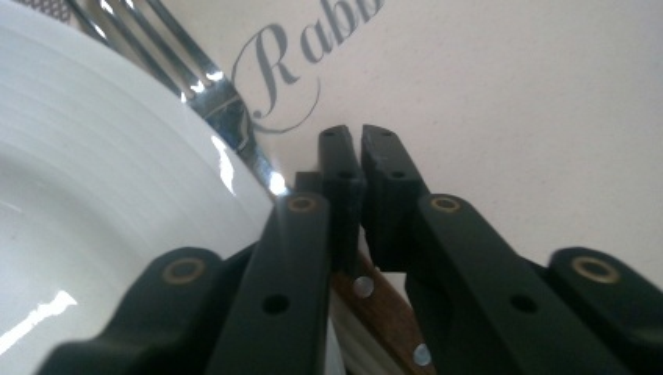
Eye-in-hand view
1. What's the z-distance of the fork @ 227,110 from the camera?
10.7 centimetres
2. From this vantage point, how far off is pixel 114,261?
8.2 centimetres
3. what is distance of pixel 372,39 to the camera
11.8 centimetres
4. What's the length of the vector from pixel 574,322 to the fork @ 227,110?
10.0 centimetres
